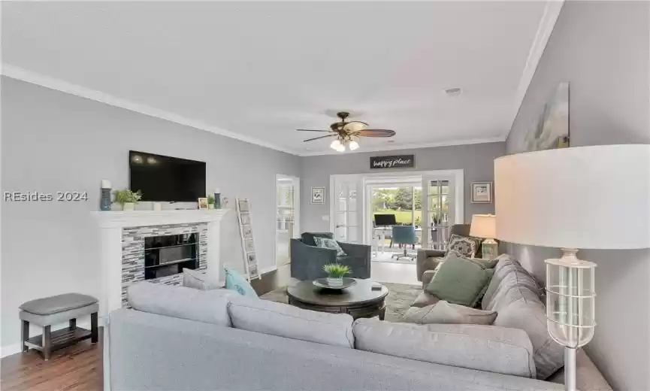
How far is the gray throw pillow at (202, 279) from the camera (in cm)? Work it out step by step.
Edge pixels: (182, 278), (222, 286)
Actual size: about 29.5 cm
Size in pixels = sqrt((222 - 182)^2 + (286 - 278)^2) = 41 px
Focal length: about 360 px
Distance from the camera = focal length * actual size / size in pixels = 360 * 29.5 / 41 = 259.0 cm
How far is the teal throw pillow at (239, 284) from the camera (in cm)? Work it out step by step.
Edge pixels: (224, 267), (258, 297)
Actual size: about 33.6 cm
Size in pixels = sqrt((258 - 224)^2 + (297 - 267)^2) = 45 px
Distance from the camera = focal length * actual size / size in pixels = 360 * 33.6 / 45 = 268.8 cm
